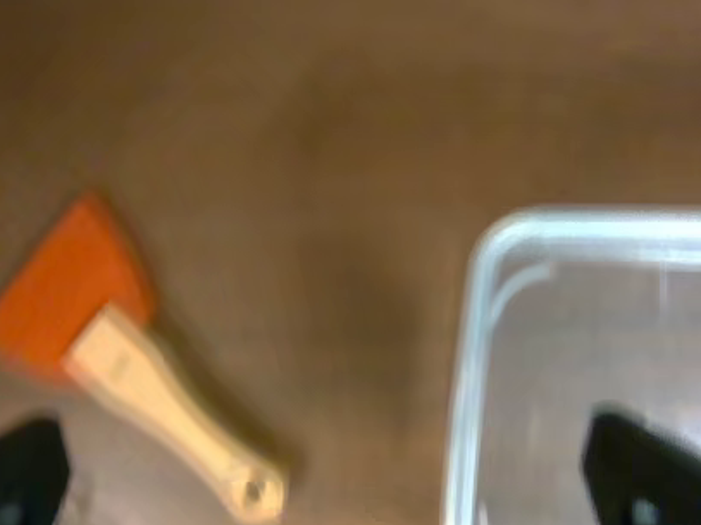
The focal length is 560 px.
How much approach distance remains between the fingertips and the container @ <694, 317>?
Approximately 14.4 centimetres.
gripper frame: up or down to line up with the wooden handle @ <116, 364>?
Move down.
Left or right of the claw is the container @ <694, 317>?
Right for the container @ <694, 317>.
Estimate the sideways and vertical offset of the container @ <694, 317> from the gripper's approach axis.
The gripper should go 16.9 centimetres to the right and 7.2 centimetres down.
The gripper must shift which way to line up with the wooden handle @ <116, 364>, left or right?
Left.
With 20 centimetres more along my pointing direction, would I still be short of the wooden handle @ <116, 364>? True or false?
false
